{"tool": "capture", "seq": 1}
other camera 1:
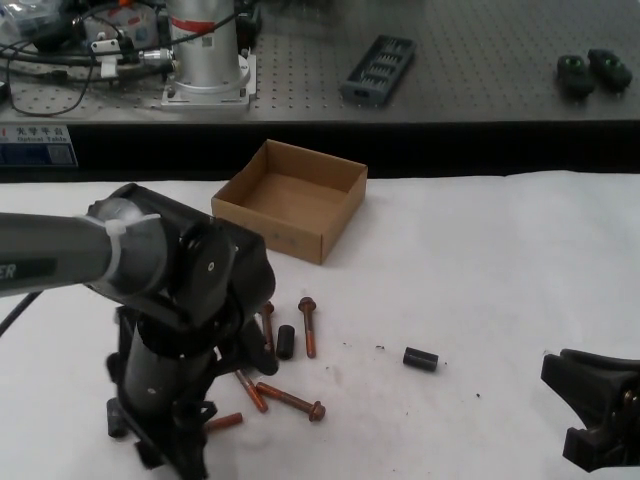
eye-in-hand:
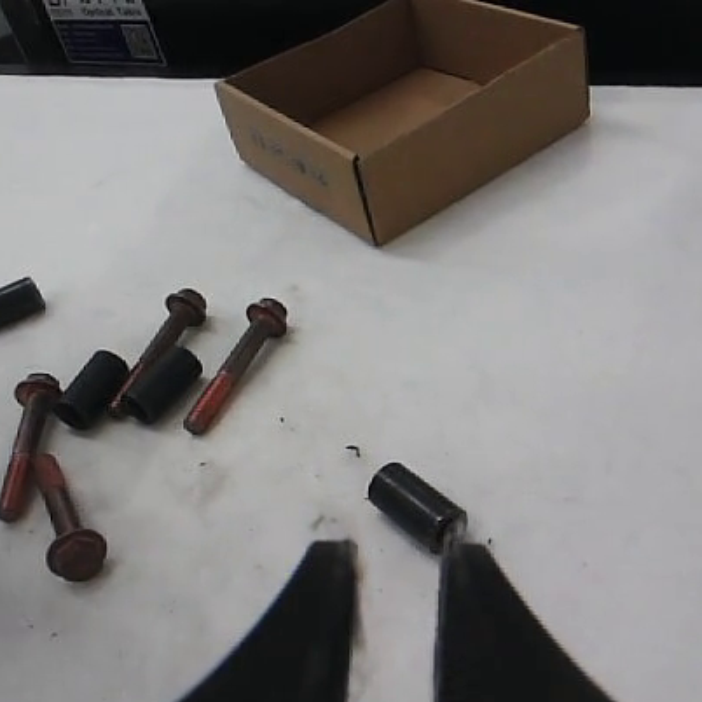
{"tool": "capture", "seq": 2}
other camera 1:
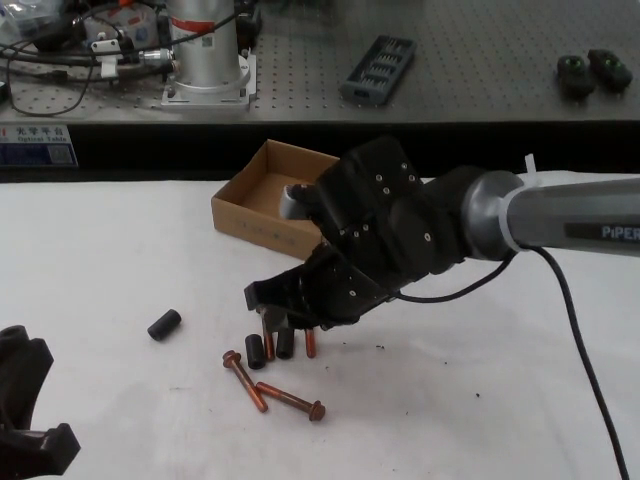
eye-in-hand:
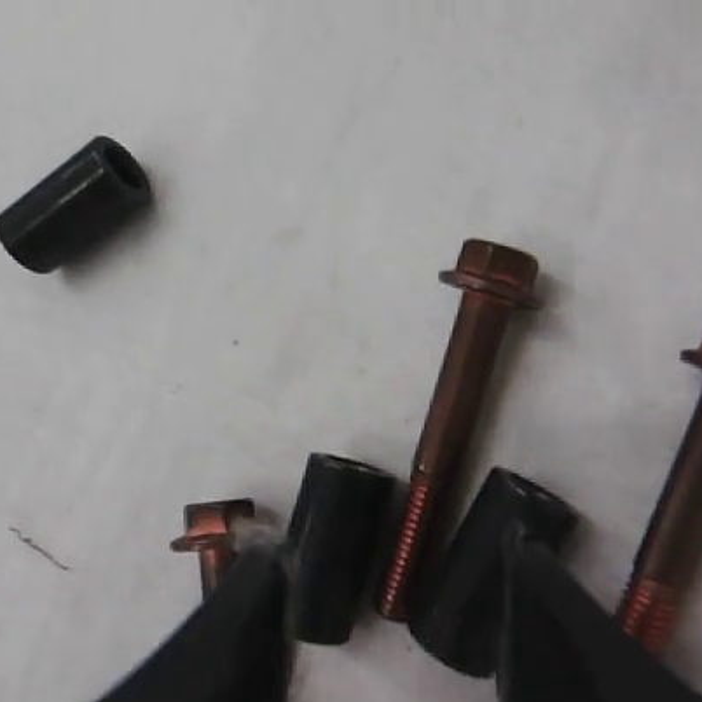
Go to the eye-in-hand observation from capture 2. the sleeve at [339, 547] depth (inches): 6
